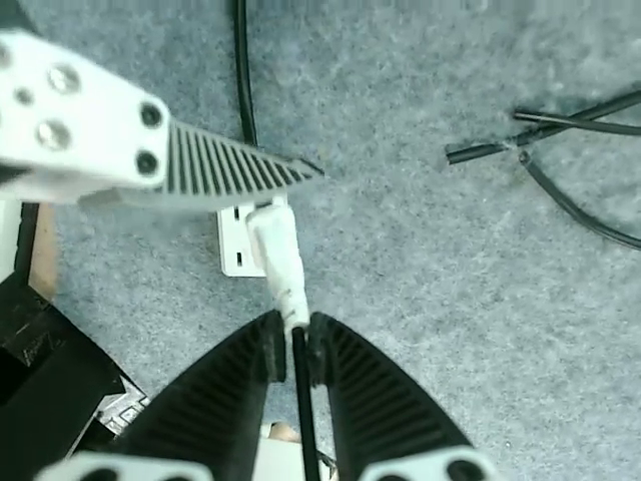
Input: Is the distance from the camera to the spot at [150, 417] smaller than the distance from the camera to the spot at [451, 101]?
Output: Yep
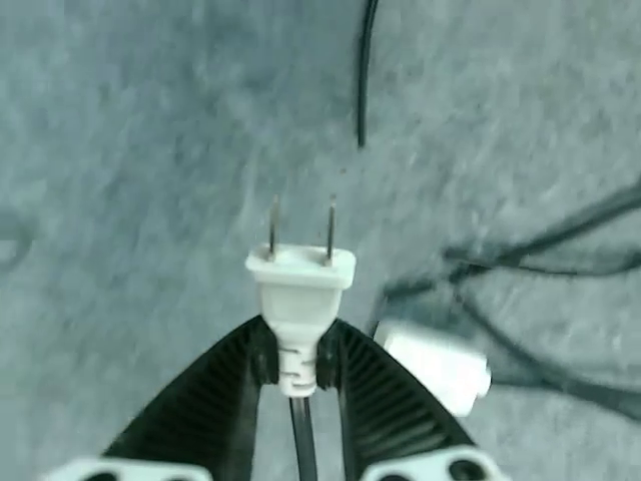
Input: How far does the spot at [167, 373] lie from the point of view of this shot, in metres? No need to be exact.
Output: 0.20 metres
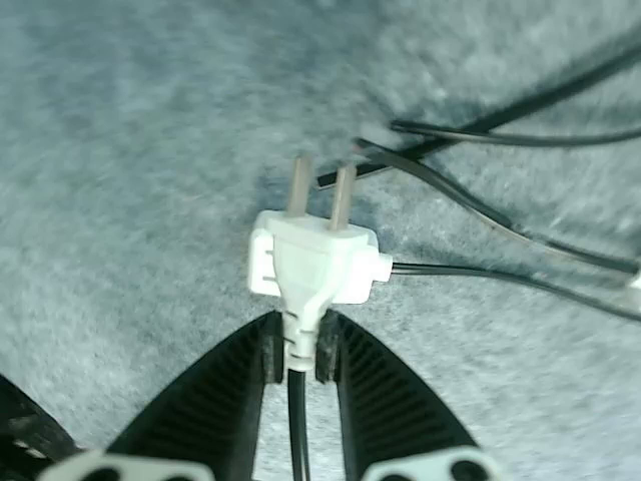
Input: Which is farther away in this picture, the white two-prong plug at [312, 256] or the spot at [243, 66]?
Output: The spot at [243, 66]
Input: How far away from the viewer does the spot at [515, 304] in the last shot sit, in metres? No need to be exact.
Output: 0.20 metres
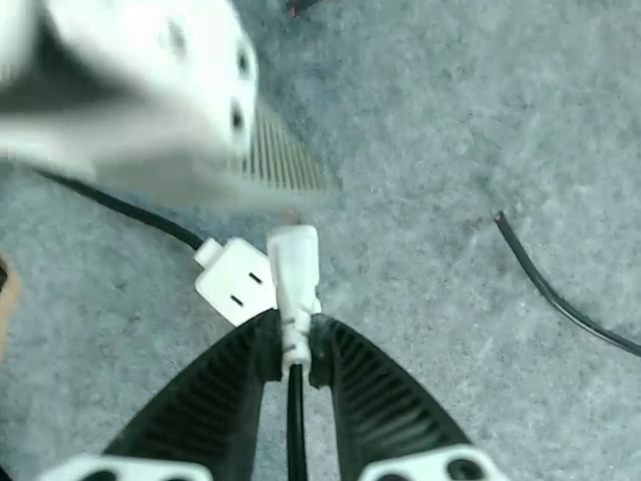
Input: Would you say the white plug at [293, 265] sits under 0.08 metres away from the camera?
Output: Nope
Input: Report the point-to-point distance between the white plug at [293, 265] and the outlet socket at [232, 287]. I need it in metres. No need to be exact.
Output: 0.07 metres
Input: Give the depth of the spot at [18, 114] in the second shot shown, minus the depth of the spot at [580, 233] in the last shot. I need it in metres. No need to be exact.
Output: -0.04 metres
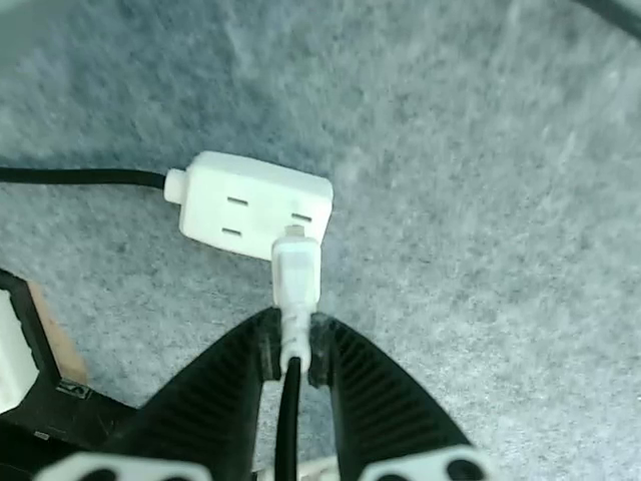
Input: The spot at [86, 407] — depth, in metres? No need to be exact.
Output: 0.22 metres
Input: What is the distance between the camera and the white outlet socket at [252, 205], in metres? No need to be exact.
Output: 0.15 metres
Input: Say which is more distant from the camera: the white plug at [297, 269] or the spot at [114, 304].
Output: The spot at [114, 304]
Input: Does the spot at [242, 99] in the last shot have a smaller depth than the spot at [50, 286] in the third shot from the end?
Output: Yep
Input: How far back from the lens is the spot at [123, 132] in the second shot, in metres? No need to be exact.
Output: 0.19 metres
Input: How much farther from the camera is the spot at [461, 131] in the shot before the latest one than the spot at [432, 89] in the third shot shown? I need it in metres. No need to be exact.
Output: 0.06 metres
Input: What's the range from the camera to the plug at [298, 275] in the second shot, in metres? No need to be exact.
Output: 0.11 metres
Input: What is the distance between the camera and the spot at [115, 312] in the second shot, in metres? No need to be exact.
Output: 0.20 metres
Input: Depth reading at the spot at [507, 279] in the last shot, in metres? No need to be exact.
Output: 0.19 metres
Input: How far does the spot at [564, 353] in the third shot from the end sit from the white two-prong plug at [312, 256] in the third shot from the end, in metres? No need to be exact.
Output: 0.15 metres
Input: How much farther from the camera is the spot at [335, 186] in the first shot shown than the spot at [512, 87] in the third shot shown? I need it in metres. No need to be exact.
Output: 0.06 metres
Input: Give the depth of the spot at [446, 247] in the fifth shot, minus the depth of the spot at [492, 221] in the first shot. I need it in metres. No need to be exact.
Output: -0.04 metres
